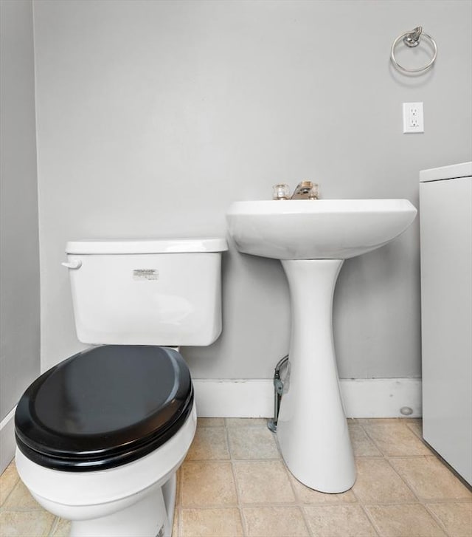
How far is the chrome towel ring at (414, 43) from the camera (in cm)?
132.0
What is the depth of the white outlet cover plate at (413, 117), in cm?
133.8
